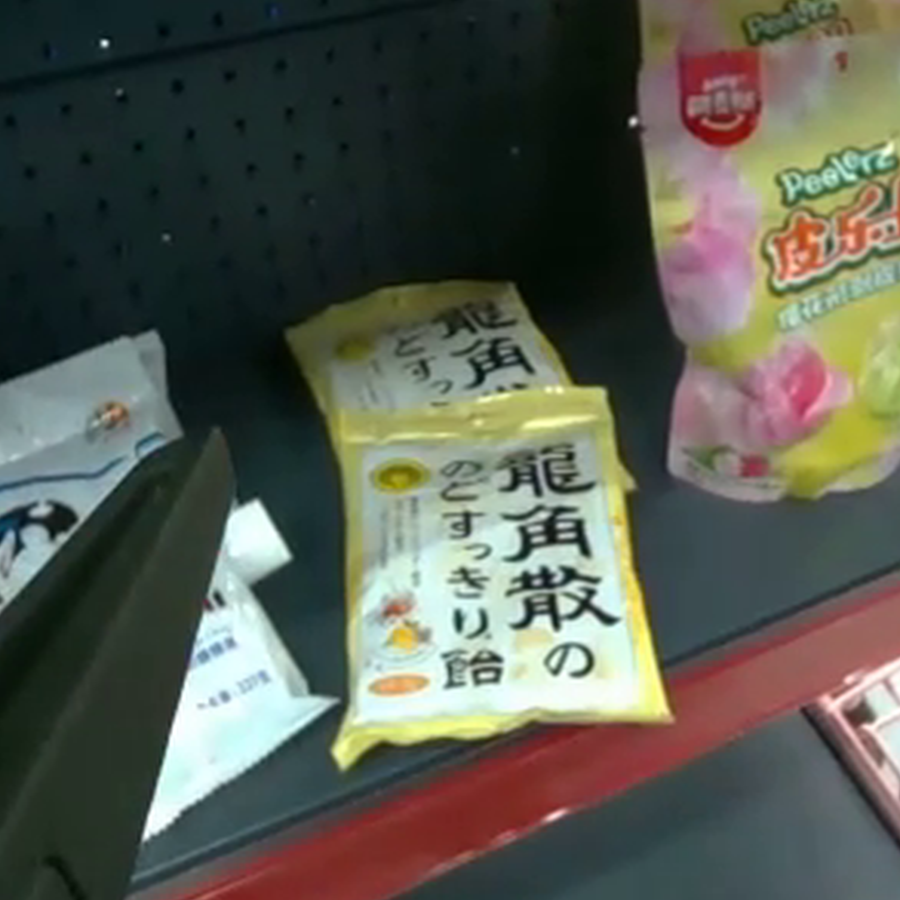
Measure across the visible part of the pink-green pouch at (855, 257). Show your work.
Physical span ≈ 20.1 cm
Endpoints: (837, 42), (875, 480)
Span in pixels = sqrt((875 - 837)^2 + (480 - 42)^2) = 440 px
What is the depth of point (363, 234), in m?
0.56
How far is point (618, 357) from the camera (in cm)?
56.3
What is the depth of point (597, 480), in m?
0.47
